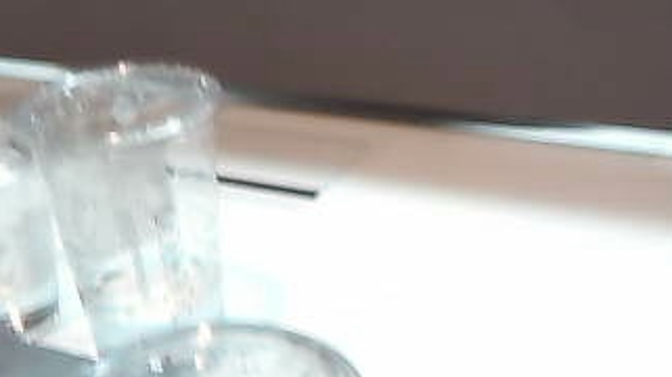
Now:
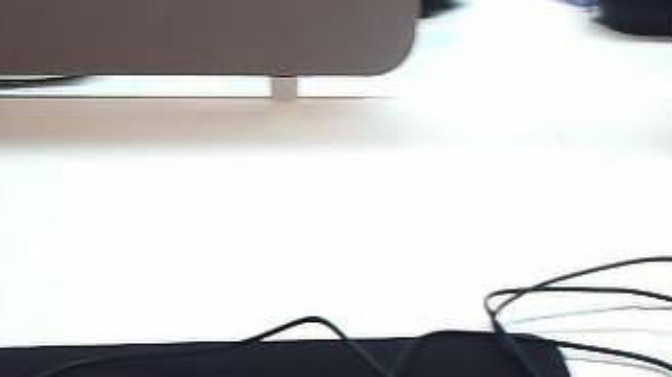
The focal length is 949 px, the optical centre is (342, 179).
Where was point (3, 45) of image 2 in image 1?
[524, 88]
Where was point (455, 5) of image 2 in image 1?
out of view
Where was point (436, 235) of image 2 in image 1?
out of view
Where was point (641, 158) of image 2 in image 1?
out of view
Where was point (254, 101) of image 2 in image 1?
out of view
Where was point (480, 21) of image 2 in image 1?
out of view
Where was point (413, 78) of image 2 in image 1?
out of view
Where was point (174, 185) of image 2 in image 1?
out of view
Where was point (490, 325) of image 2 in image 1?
out of view
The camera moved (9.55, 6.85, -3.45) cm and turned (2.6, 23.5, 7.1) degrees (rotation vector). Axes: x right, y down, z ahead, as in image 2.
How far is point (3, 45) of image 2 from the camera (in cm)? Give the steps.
In image 1: (524, 88)
Lens distortion: small
Corrected for the turn = (524, 88) rotated by (-2.6, -23.5, -7.1) degrees = (120, 134)
Shift in x = 120 - 3 = 117 px
Pixels from centre = 120 - 342 = -222 px
Depth = (focal length × move right - pixels from centre × move ahead) / shift = (949 × 9.55 - (-222) × (-3.45)) / 117 = (9062.95 - 765.9) / 117 = 8297.05 / 117 = 70.9 cm
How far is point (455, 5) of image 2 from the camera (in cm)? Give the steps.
In image 1: out of view, so can't triangulate
Depth ≈ 100.2 cm
